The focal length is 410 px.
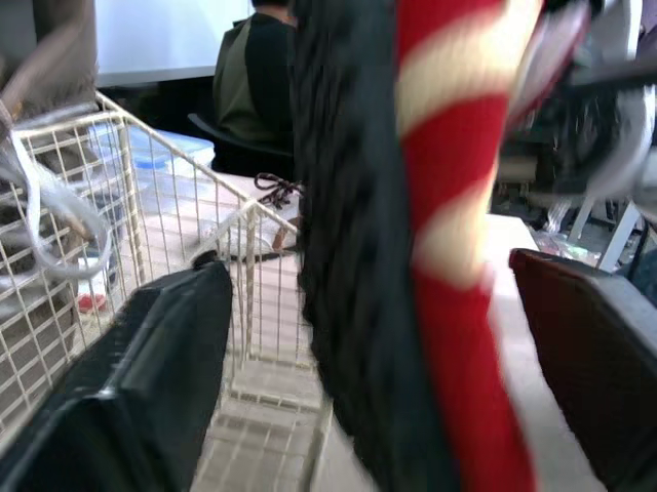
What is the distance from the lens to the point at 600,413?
0.068 metres

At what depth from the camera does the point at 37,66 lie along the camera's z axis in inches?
6.23

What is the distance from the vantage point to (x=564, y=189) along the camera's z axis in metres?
0.160

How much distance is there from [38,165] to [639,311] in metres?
0.166

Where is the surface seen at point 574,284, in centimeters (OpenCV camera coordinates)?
(4.5, 0.8, 7.4)

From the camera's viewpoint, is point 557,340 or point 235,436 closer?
point 557,340

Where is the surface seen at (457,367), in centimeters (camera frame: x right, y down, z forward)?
(2.0, 2.0, 6.4)

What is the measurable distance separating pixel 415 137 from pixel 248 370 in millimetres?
269

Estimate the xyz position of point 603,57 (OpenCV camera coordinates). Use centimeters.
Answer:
(9.8, -6.6, 14.5)

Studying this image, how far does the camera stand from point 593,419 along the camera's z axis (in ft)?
0.228

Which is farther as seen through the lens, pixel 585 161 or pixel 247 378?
pixel 247 378

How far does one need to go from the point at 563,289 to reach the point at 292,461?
218 millimetres

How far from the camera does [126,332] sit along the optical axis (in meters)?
0.061

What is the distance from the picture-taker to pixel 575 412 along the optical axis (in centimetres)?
7.5

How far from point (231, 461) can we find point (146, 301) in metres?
0.209

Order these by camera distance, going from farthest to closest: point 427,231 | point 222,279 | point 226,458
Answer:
point 226,458
point 222,279
point 427,231

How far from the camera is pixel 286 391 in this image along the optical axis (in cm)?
28.5

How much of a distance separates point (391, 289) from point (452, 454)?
1.11 inches

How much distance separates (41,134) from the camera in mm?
153

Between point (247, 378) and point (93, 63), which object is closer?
point (93, 63)

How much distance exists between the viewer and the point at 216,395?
0.267 feet

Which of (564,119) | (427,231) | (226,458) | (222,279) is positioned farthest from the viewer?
(226,458)
